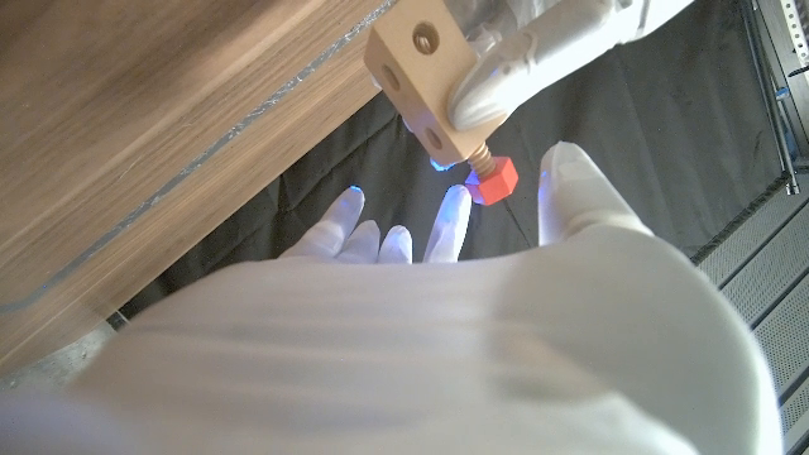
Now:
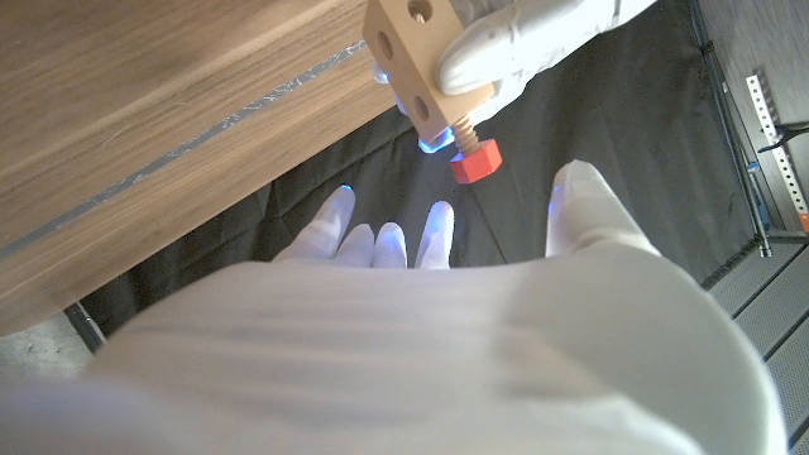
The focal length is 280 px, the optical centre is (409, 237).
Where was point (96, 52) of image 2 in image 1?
[102, 97]
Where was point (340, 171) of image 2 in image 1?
[347, 156]
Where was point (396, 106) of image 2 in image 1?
hidden
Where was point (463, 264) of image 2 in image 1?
[475, 239]
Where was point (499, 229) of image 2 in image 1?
[512, 197]
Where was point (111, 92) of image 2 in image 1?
[121, 130]
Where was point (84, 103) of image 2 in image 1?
[97, 145]
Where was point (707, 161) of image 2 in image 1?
[733, 97]
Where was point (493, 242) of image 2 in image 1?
[508, 212]
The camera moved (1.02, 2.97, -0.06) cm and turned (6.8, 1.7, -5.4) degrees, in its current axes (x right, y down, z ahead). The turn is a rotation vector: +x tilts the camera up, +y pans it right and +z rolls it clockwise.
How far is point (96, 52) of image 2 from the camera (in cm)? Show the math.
Same point in image 1: (102, 97)
Lens distortion: small, but non-square pixels can throw off triangulation
Depth ≈ 16.9 cm
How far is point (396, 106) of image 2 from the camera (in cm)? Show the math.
Same point in image 1: hidden, so can't triangulate
Depth ≈ 58.6 cm
